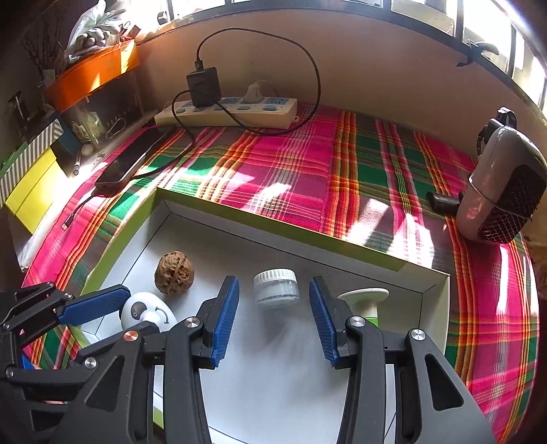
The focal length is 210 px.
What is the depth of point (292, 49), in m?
0.263
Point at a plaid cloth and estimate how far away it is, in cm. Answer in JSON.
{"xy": [354, 178], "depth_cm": 21.2}
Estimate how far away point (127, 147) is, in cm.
30.3
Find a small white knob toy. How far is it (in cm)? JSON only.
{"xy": [143, 306], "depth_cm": 11.2}
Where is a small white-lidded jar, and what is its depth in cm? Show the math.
Position in the image: (276, 287)
Edges: (253, 291), (297, 285)
Size in pixels = sqrt((297 - 253)**2 + (291 - 285)**2) = 44 px
Actual size ~ 2.6 cm
Depth = focal length * actual size / size in pixels = 210 * 2.6 / 44 = 12.4 cm
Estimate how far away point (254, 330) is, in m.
0.126
